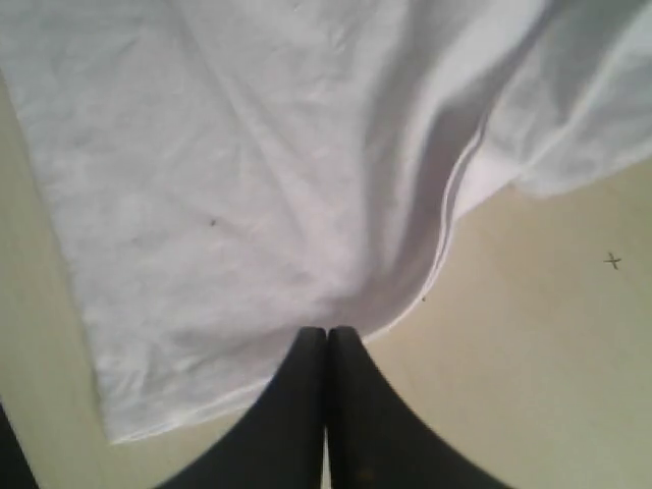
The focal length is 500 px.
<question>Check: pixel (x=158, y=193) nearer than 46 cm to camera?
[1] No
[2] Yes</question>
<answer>2</answer>
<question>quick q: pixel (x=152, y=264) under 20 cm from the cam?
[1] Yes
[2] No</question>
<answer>2</answer>
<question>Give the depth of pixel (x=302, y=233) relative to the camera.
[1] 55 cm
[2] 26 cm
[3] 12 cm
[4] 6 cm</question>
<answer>2</answer>
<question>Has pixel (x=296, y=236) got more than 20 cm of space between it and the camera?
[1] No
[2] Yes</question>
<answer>2</answer>
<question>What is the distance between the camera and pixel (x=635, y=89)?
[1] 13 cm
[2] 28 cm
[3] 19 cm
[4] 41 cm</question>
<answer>2</answer>
